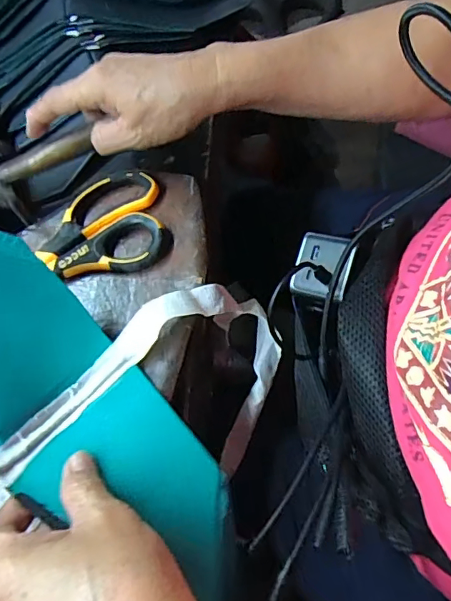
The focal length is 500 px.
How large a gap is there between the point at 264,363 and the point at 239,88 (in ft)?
0.67

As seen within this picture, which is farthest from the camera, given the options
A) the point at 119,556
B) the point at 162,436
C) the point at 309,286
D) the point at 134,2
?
the point at 134,2

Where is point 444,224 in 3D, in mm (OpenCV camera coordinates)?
(137, -48, 297)

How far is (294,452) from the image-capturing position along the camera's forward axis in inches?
15.25

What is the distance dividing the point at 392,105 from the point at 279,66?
9.0cm

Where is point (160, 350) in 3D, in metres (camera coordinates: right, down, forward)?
(-0.042, 0.031, 0.345)

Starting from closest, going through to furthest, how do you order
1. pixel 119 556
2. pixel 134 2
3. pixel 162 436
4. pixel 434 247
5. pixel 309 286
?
pixel 119 556
pixel 434 247
pixel 162 436
pixel 309 286
pixel 134 2

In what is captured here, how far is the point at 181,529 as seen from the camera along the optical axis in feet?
0.98

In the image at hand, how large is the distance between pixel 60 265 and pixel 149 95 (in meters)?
0.14

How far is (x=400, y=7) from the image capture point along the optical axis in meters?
0.33

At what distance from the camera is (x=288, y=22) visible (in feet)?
4.66

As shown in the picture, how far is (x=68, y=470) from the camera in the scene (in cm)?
29.0

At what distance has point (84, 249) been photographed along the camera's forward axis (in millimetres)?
369

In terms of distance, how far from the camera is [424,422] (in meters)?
0.25

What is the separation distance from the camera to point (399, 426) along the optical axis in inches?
11.30

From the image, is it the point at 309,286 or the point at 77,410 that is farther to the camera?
the point at 309,286

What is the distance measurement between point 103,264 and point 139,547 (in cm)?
19.4

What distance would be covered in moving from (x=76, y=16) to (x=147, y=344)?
295 mm

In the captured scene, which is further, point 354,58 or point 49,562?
point 354,58

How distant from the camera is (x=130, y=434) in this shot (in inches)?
12.60

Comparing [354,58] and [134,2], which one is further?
[134,2]

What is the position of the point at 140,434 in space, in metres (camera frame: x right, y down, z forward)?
(-0.050, 0.079, 0.321)

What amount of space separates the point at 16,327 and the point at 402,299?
0.760ft
